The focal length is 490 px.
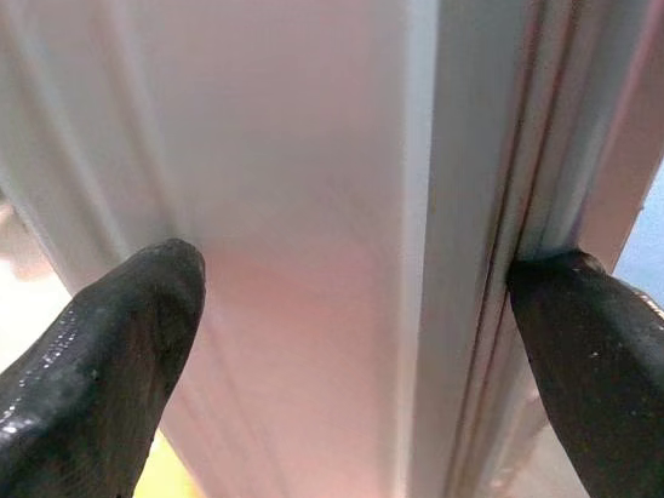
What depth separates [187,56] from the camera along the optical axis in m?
0.08

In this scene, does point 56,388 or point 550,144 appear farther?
point 550,144

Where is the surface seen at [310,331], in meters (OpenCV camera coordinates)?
(-0.005, 0.020, 0.121)

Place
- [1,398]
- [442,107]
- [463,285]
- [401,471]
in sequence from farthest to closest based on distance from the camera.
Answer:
[401,471], [463,285], [442,107], [1,398]

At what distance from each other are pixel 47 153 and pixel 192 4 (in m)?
0.05

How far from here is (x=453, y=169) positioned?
0.267 feet

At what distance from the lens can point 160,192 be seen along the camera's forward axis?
0.320 feet

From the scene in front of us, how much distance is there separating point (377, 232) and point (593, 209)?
39 millimetres

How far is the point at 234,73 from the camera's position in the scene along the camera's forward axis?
79 mm

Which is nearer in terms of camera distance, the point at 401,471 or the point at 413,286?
the point at 413,286

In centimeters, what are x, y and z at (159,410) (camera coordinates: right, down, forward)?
(-2.9, 2.7, 8.2)

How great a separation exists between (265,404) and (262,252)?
7.2cm

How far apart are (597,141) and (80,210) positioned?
10.1 centimetres

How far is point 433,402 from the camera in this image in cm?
13.1

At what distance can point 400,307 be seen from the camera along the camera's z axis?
0.11 metres

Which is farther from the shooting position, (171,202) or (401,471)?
(401,471)

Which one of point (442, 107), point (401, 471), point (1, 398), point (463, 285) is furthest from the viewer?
point (401, 471)

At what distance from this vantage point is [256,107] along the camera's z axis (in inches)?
3.23

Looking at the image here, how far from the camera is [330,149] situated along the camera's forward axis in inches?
3.34

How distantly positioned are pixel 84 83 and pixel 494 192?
76 millimetres

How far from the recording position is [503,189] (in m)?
0.08

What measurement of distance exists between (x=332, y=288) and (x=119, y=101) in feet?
0.19

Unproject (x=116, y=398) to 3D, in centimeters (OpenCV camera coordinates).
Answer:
(-2.8, 1.9, 6.4)
